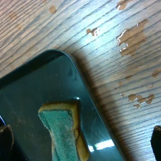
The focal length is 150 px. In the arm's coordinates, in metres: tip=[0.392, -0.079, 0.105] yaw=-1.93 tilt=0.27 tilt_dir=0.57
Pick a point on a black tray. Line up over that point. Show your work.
Black tray: at (29, 89)
Going straight down, the gripper lands at: (98, 84)
Offset right in the picture ≈ -0.106 m
Offset up in the picture ≈ -0.015 m
Picture right, in the arm's axes = (cos(yaw), sin(yaw)) = (cos(-1.93), sin(-1.93)) = (-0.352, -0.936)
Picture up, in the arm's axes = (-sin(yaw), cos(yaw)) = (0.936, -0.352)
Move = offset right × picture right + offset up × picture up = -0.106 × (-0.352, -0.936) + (-0.015) × (0.936, -0.352) = (0.023, 0.104) m
Target = tip + move = (0.392, -0.079) + (0.023, 0.104) = (0.415, 0.025) m
Length of the move = √(0.023² + 0.104²) = 0.107 m
Lined up already (within 0.02 m)? 0.107 ≥ 0.02, so no
